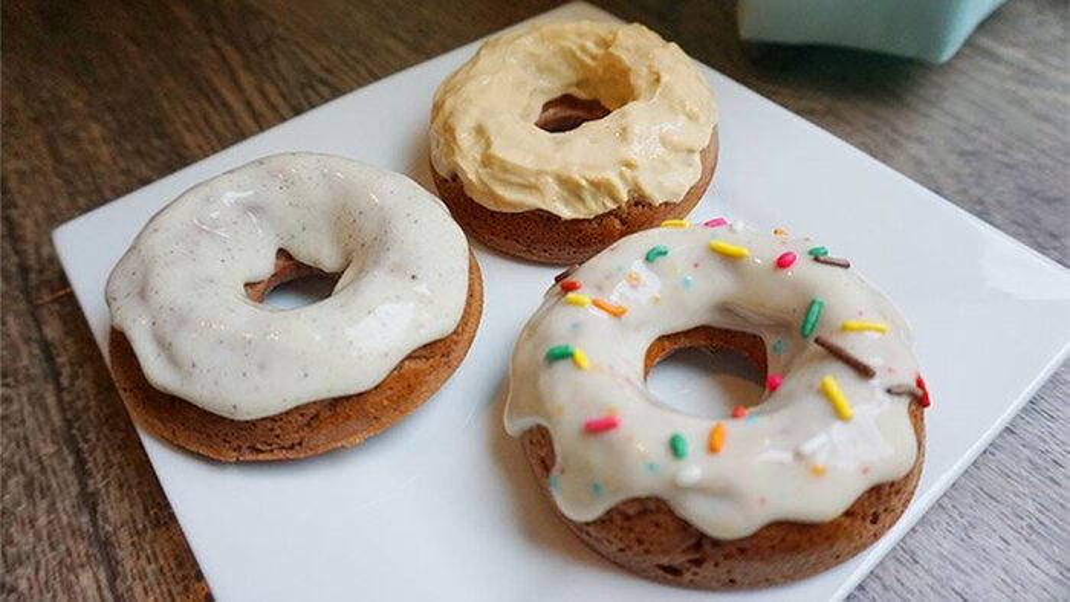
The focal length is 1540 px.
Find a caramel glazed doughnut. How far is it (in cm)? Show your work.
Pixel: (739, 460)
Edges: (512, 365), (922, 448)
Size in pixels = sqrt((922 - 512)^2 + (448 - 365)^2) = 418 px
Real size: about 8.3 cm
Distance from the camera = focal length * real size / size in pixels = 1540 * 8.3 / 418 = 30.6 cm
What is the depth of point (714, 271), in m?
0.34
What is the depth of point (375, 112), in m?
0.43
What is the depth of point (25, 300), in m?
0.40
